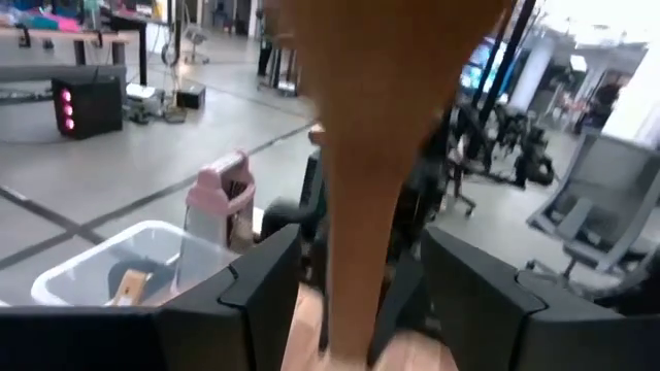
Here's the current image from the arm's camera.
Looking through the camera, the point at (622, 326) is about 41 mm away.
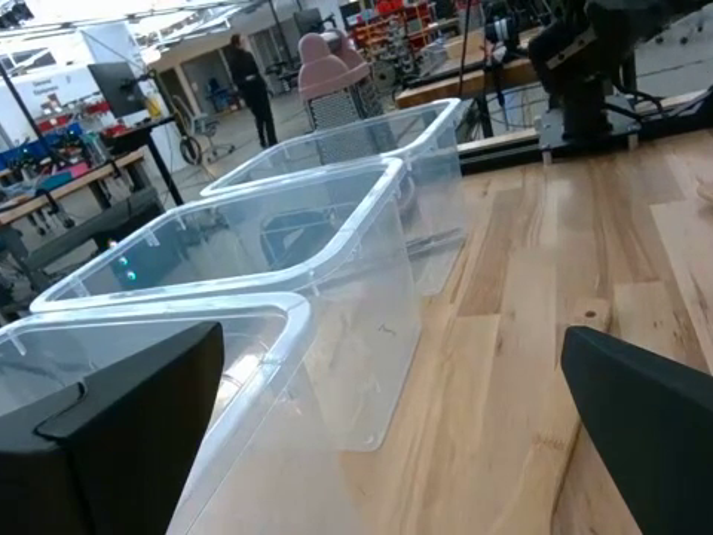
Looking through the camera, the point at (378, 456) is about 315 mm away.
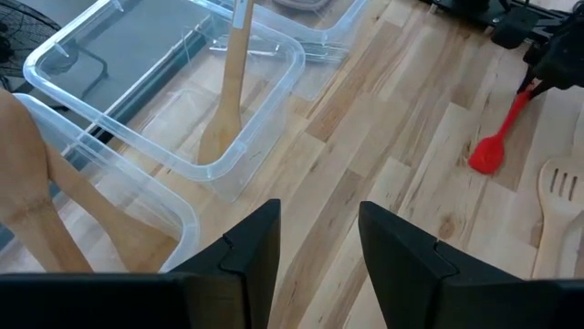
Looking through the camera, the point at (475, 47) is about 531 mm away.
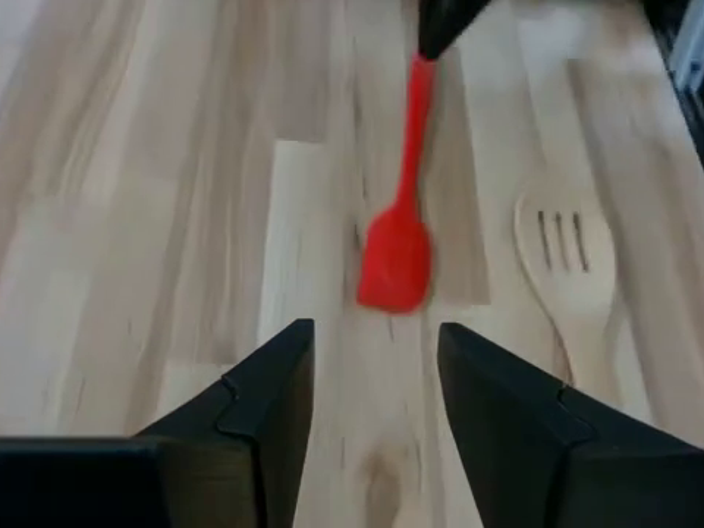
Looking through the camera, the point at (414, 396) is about 251 mm away.
